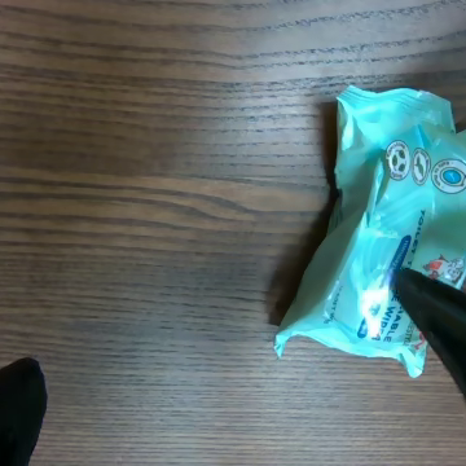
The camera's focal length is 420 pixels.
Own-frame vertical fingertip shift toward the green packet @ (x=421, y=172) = up
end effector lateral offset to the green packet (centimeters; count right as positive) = 6.3
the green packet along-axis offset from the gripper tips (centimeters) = 8.4
